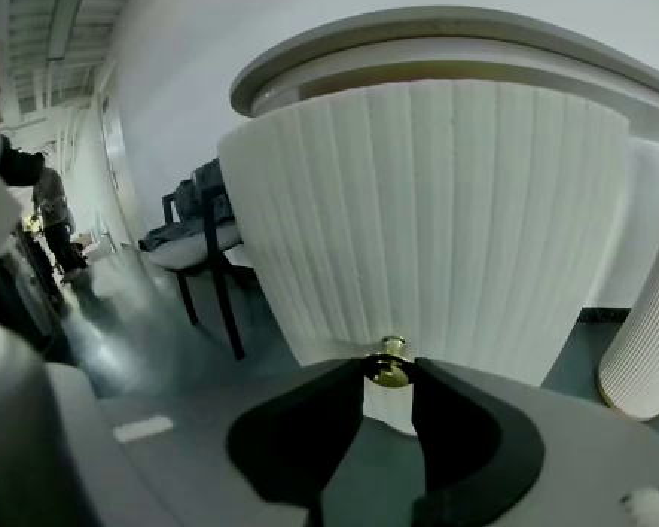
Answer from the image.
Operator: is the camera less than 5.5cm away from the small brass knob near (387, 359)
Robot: No.
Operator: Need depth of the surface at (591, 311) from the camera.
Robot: The picture puts the surface at (591, 311) at a depth of 50.5cm.
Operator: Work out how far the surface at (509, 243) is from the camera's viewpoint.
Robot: The picture puts the surface at (509, 243) at a depth of 7.7cm.
